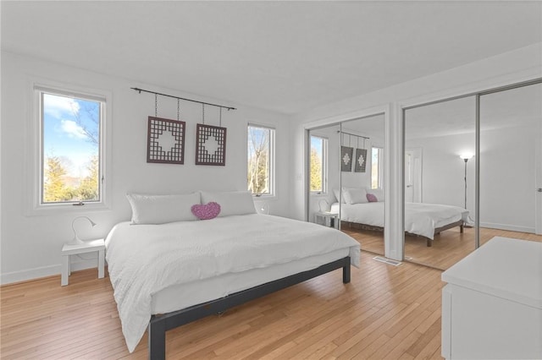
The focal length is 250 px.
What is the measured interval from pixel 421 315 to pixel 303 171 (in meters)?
3.23

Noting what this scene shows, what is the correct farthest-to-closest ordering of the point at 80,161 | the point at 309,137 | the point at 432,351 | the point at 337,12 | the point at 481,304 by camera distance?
the point at 309,137
the point at 80,161
the point at 337,12
the point at 432,351
the point at 481,304

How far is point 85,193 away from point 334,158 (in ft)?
12.4

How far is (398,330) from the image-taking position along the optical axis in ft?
6.44

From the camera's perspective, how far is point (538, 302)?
2.25 feet

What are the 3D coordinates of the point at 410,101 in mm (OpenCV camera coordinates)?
(1885, -1060, 3445)

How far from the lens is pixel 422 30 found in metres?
2.29

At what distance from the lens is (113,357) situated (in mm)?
1669

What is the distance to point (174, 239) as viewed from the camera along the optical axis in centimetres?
222

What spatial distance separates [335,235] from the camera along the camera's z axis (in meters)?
2.67

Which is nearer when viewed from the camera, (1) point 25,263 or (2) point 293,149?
(1) point 25,263

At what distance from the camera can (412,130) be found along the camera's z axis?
350cm

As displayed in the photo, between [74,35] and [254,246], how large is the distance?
258cm

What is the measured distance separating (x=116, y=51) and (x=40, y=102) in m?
1.20

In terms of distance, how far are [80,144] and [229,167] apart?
2109 mm

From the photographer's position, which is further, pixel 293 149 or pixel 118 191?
pixel 293 149

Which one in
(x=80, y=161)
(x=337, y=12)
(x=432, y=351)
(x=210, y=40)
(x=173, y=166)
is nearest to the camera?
(x=432, y=351)

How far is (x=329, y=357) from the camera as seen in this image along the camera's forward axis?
1657 mm

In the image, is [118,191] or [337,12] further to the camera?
[118,191]

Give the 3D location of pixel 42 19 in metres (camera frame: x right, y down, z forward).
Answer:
(-1.94, -1.37, 2.17)

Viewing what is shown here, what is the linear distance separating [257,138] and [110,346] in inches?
152

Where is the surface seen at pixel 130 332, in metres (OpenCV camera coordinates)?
(-0.86, 0.94, 1.56)

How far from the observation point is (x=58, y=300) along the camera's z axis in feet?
7.94
